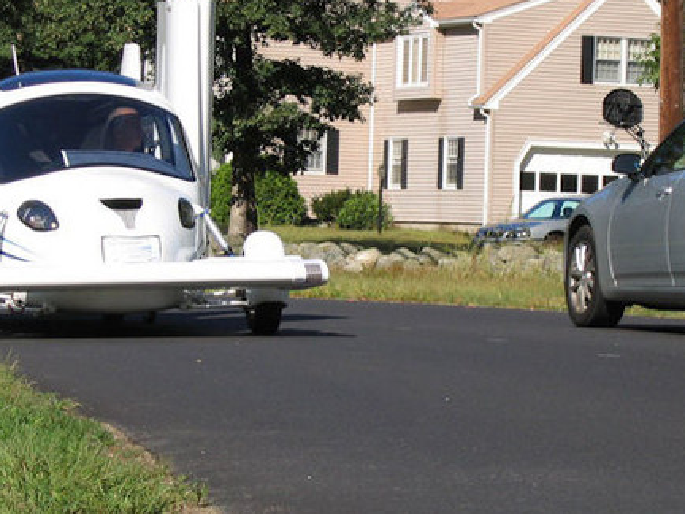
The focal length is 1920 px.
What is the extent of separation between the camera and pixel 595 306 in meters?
15.3

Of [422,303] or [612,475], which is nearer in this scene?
[612,475]

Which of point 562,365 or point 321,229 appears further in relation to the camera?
point 321,229

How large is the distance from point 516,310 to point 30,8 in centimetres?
2834

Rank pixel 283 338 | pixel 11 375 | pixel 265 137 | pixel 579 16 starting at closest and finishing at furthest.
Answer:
pixel 11 375 < pixel 283 338 < pixel 265 137 < pixel 579 16

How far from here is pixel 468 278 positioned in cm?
2591

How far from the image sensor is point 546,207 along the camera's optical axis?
144ft

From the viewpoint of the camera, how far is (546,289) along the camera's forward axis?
74.5 feet

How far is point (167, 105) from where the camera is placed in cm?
1584

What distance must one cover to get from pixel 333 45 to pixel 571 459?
101ft

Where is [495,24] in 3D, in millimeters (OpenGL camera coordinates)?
(4142, 6295, -51746)

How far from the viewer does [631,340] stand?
45.2 feet

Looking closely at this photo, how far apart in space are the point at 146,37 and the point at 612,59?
18.0 meters

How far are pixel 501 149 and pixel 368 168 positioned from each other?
6787mm

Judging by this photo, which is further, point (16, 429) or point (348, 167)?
point (348, 167)

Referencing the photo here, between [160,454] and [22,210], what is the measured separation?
21.3ft

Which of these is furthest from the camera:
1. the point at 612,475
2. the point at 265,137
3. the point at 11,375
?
the point at 265,137

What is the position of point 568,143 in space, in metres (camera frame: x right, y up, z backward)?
(6.06, 3.04, -51.22)

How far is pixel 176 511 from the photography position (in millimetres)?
6588

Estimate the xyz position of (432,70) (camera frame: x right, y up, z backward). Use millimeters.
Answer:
(2492, 5189, -53285)

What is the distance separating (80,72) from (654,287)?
5.36 m

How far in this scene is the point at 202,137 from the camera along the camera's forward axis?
15923mm

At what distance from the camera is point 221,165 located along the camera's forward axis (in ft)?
173
